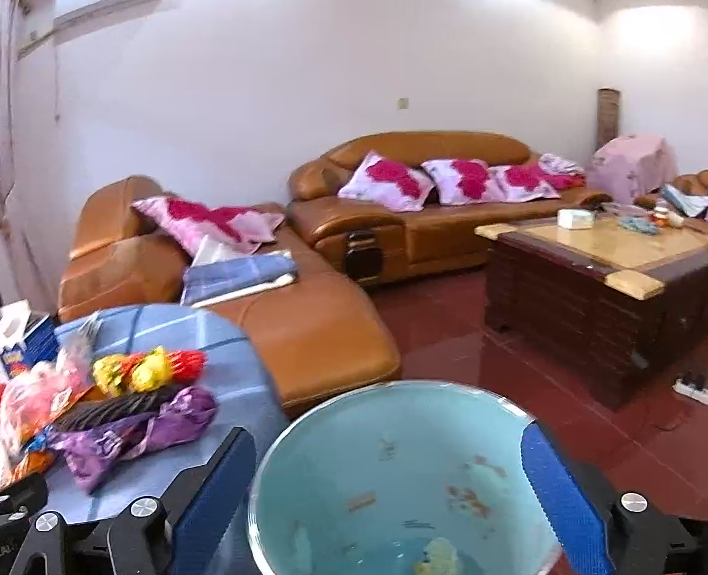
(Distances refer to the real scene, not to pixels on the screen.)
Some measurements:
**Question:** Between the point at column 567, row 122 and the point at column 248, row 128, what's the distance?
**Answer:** 3.13 meters

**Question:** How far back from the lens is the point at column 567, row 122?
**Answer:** 3.30 meters

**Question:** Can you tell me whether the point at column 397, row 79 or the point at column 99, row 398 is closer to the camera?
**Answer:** the point at column 99, row 398

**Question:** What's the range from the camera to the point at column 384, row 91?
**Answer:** 2.64 meters

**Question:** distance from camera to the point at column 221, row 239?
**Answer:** 1.46 meters

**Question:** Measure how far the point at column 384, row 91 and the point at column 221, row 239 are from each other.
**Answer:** 1.90 meters

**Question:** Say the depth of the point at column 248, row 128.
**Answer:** 2.40 meters

